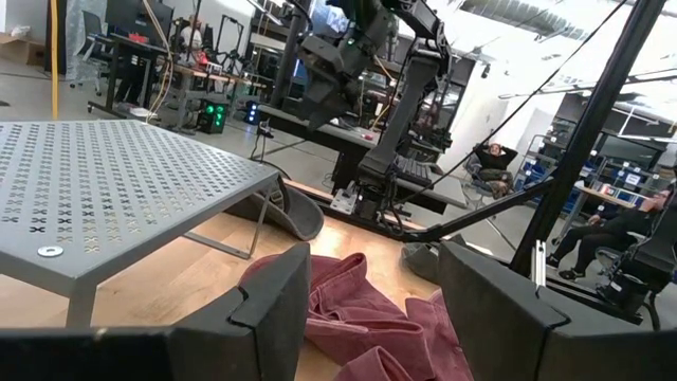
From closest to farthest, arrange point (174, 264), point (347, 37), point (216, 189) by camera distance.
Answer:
point (216, 189) → point (174, 264) → point (347, 37)

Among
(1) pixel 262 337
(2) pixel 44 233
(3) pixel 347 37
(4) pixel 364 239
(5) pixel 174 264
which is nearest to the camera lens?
(1) pixel 262 337

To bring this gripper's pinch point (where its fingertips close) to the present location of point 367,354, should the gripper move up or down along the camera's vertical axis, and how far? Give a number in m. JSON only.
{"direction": "down", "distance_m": 0.111}

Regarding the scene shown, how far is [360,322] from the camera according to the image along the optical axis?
0.344 metres

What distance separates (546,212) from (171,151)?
2.333ft

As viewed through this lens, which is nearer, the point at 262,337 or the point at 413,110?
the point at 262,337

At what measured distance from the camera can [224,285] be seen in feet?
1.349

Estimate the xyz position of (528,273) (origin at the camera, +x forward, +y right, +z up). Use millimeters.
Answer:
(740, 407, -173)

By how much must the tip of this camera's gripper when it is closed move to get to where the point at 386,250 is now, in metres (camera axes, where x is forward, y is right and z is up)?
(0.577, 0.081, -0.094)

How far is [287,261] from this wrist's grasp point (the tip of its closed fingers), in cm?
3.1

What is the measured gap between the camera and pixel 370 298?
1.469ft

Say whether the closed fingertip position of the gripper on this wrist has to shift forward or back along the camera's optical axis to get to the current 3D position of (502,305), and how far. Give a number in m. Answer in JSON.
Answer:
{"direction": "back", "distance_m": 0.038}

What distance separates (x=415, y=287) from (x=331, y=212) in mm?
272

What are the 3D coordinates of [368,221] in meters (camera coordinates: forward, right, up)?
(0.774, 0.062, -0.063)

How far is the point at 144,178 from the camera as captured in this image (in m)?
0.283

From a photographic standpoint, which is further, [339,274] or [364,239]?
[364,239]

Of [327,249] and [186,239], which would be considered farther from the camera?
[327,249]

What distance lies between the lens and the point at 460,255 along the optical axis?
0.093m

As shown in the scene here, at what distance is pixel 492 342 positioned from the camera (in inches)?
2.99

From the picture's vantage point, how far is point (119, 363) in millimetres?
36

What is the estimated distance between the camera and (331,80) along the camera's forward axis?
0.484m

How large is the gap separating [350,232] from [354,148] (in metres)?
0.486

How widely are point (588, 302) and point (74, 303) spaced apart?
2.979 ft

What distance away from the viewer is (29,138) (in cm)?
27.4

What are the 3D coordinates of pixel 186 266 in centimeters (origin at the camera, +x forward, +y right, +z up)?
(42.1, -19.1, -8.9)

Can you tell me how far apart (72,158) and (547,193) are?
0.785 metres
